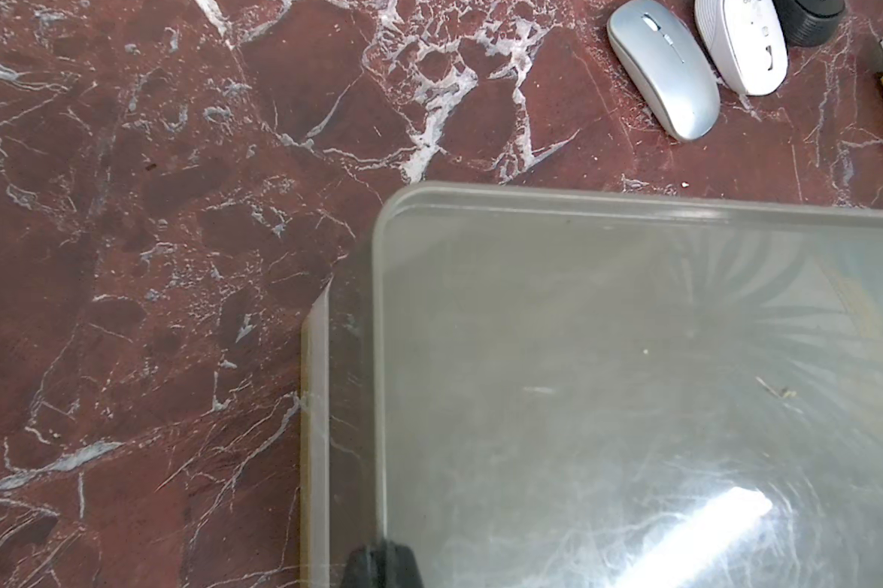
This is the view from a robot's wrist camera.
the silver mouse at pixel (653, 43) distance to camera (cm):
37.8
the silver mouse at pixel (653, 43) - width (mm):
57
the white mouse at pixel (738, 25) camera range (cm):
39.4
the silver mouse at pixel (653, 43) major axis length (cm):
11.1
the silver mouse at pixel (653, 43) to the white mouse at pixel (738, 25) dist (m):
0.080
